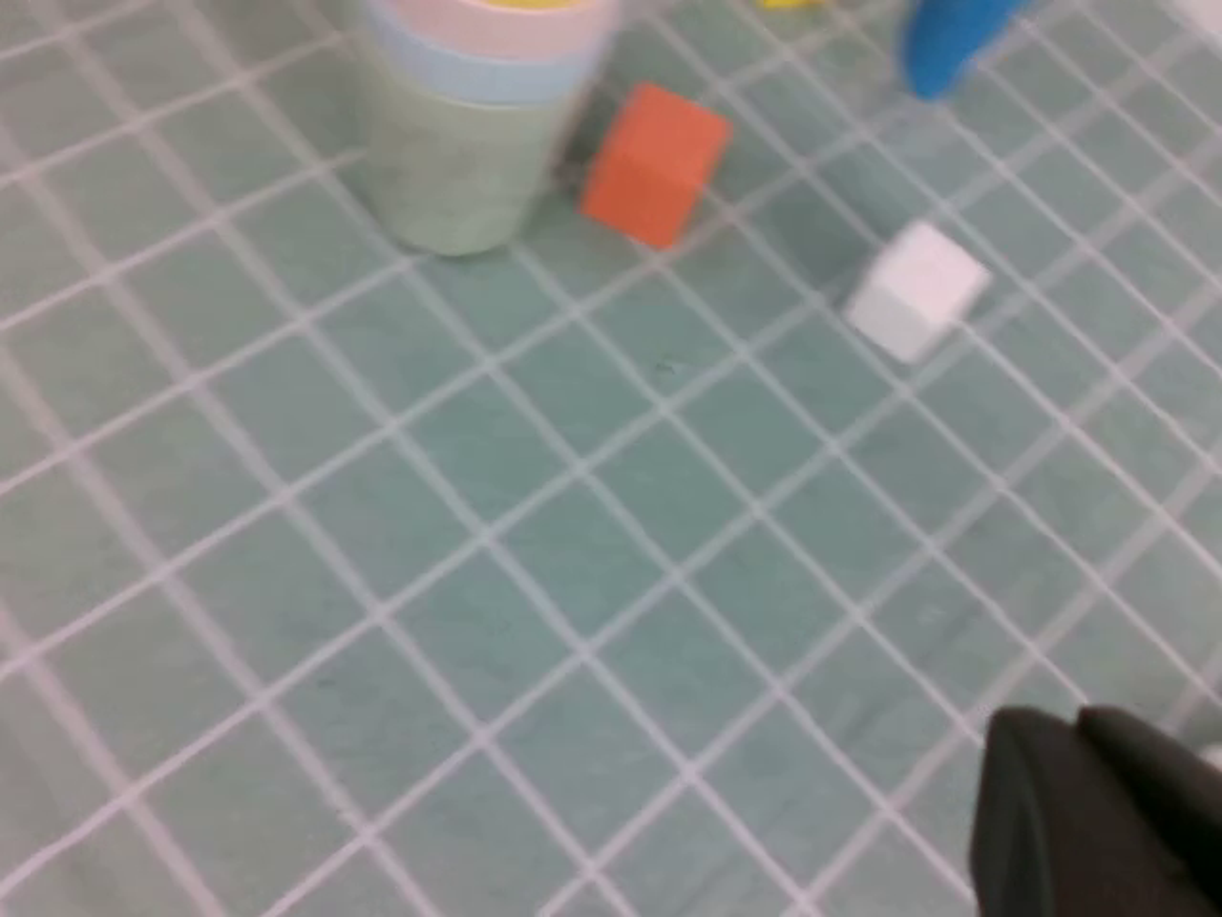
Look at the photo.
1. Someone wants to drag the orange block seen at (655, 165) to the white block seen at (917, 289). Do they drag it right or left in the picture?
right
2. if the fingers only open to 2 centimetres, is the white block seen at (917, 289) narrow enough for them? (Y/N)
N
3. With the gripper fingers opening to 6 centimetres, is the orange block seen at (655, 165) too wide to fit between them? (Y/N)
N
